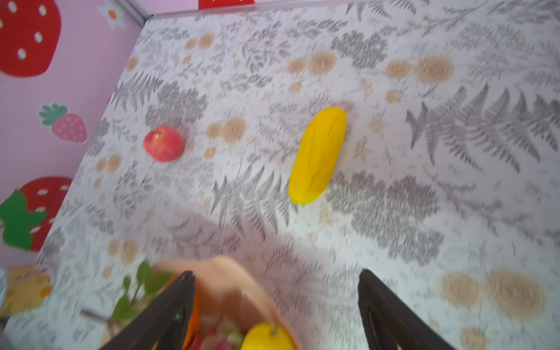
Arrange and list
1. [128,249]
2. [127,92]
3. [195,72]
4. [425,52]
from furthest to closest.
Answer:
[127,92]
[195,72]
[128,249]
[425,52]

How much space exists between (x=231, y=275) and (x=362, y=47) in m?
0.34

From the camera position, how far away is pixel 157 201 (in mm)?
342

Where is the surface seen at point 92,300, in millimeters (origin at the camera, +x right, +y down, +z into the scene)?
(-312, 208, 333)

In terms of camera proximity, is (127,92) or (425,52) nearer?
(425,52)

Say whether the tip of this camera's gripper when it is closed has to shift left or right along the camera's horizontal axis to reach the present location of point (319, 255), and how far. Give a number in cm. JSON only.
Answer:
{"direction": "right", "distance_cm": 5.3}

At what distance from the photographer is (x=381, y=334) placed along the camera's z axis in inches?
3.08

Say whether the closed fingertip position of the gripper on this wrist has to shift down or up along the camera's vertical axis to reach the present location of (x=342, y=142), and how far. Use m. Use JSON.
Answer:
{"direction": "up", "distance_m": 0.082}

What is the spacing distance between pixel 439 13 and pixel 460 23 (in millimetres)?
30

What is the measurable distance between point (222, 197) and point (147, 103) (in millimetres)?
285

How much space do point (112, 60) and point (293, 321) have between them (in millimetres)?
684

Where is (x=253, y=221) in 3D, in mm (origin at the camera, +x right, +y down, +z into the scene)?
(-33, 68, 278)

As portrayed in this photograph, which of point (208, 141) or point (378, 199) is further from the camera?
point (208, 141)

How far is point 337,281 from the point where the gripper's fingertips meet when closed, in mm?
166

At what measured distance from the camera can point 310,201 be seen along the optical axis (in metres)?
0.24

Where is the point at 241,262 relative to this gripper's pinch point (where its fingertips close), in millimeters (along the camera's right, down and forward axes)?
(-47, 68, 173)

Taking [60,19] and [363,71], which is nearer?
[363,71]

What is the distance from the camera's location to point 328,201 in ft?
0.83

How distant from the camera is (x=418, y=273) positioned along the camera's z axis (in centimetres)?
20.6

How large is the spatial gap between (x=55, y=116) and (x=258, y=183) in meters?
0.51

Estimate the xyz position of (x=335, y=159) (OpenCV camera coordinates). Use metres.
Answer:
(0.070, -0.011, 0.236)

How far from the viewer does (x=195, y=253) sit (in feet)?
0.96

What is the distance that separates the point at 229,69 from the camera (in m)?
0.37

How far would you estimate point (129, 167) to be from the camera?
0.39 meters

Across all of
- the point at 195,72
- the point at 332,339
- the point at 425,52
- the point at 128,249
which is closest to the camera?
the point at 332,339

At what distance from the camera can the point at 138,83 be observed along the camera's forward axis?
45.0 centimetres

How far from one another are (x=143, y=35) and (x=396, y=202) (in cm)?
64.8
